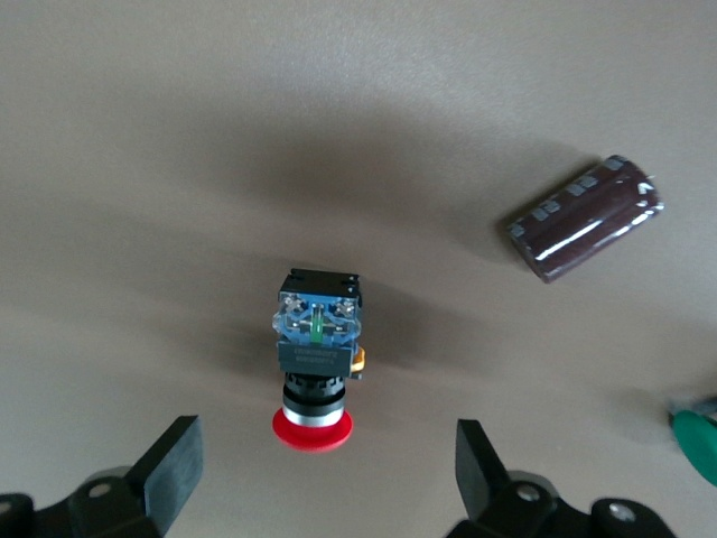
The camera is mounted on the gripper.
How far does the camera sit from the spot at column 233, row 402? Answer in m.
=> Roughly 0.229 m from the viewpoint.
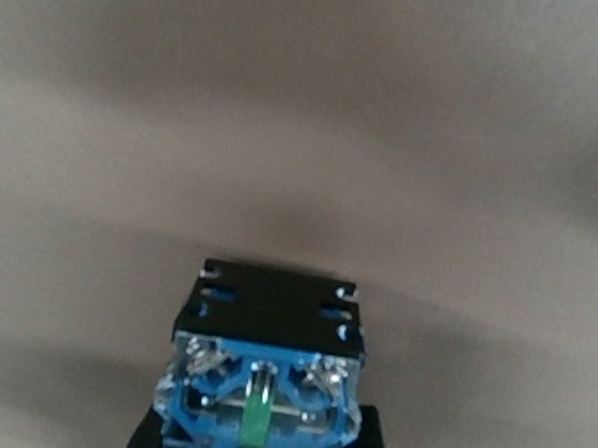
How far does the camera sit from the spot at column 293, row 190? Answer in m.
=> Roughly 0.141 m from the viewpoint.
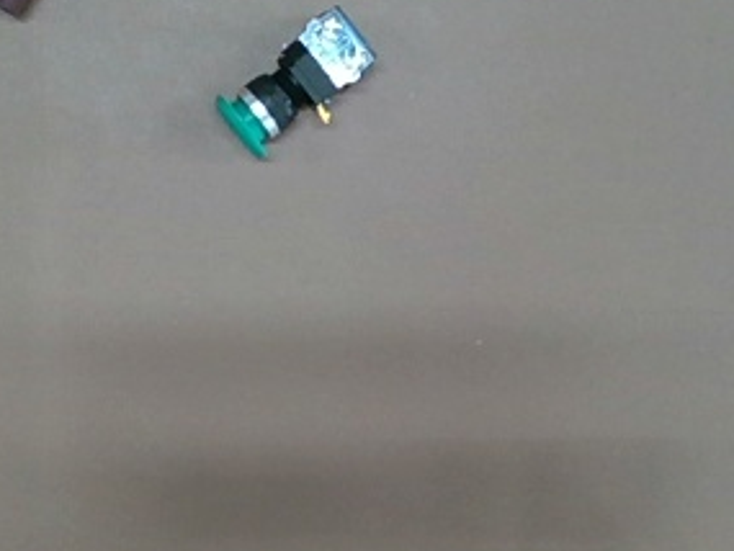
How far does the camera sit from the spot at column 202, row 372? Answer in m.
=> Roughly 0.532 m from the viewpoint.
